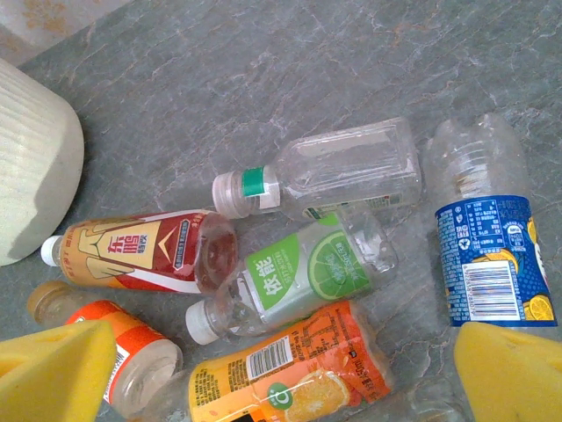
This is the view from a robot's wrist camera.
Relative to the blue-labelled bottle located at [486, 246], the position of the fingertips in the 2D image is lower.
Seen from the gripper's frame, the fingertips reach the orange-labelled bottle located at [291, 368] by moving 0.4 centimetres to the right, 11.0 centimetres down and 7.8 centimetres forward.
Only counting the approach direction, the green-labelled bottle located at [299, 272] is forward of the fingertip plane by 12.1 centimetres.
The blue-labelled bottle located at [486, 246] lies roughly 16.1 centimetres from the fingertips.
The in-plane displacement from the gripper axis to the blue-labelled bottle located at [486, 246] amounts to 11.9 centimetres to the right and 3.6 centimetres down.
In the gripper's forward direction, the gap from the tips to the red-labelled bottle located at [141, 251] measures 15.4 centimetres.
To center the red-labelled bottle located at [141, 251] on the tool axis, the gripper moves 11.1 centimetres to the left and 7.3 centimetres down.
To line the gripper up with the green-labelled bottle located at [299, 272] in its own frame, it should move 0.9 centimetres to the right and 6.8 centimetres down.
